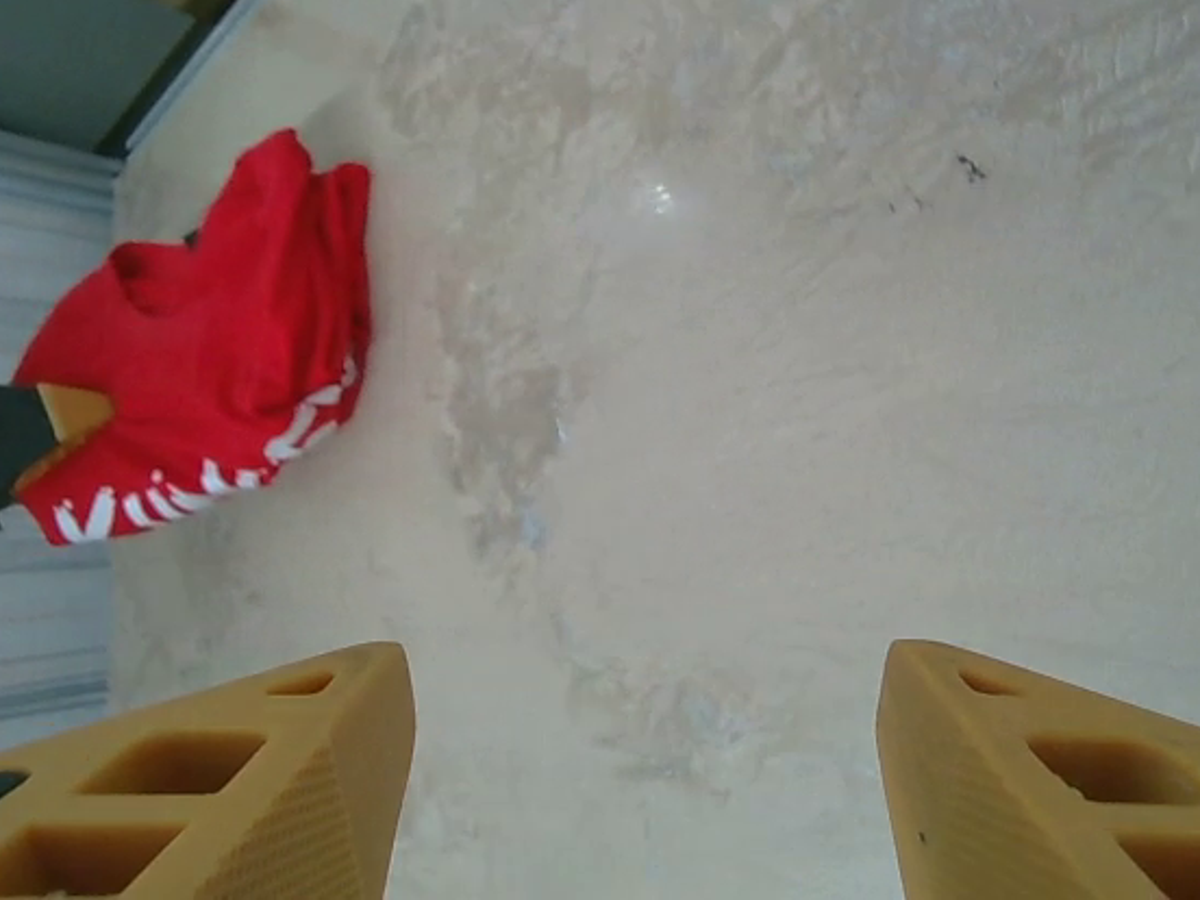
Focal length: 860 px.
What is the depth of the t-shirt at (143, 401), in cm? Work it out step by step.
Physical size ≈ 23.8 cm
Endpoints: (21, 492), (367, 236)
Size in the image = √((367 - 21)² + (492 - 236)²) = 430 px
Depth = focal length · physical size / size in the image = 860 · 23.8 / 430 = 47.6 cm
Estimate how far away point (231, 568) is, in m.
0.546
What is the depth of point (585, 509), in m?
0.332
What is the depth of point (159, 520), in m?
0.481
